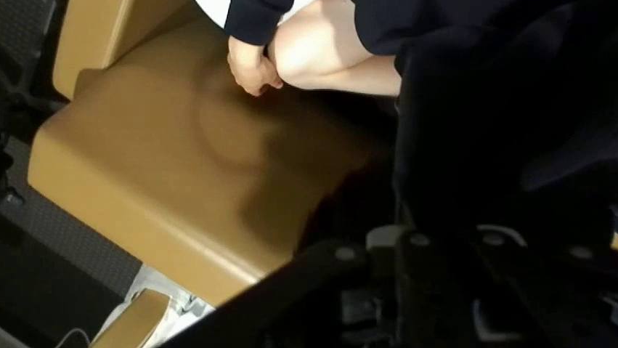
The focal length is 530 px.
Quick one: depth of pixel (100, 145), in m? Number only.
0.862

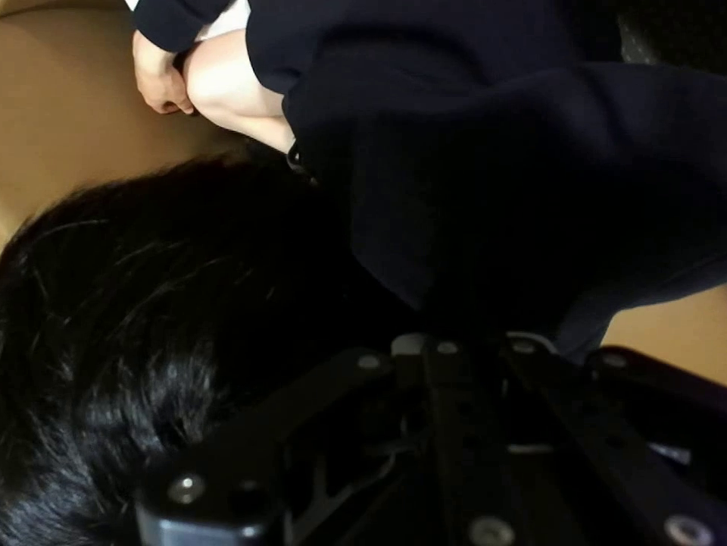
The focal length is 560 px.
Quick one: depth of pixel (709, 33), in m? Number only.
1.147

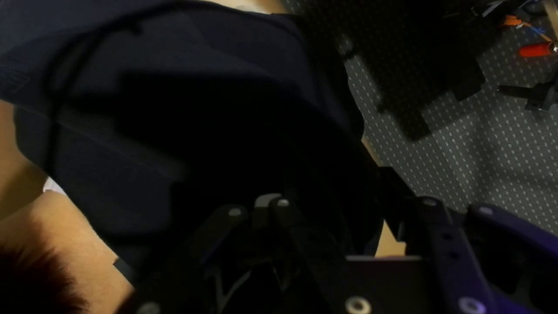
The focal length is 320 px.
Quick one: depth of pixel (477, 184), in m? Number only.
1.199

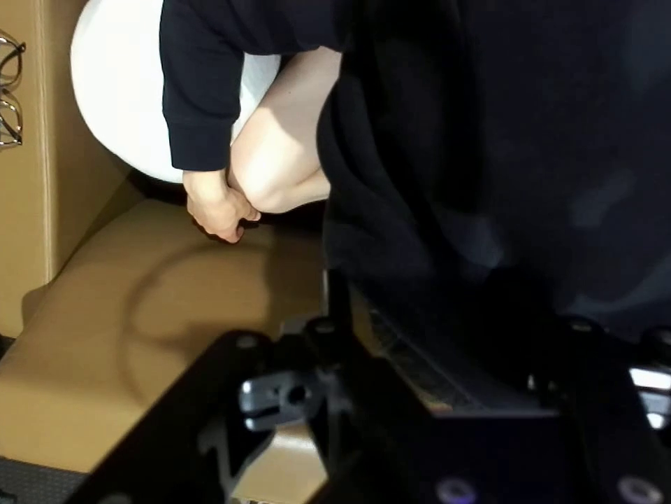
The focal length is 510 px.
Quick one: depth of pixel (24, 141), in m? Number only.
0.656

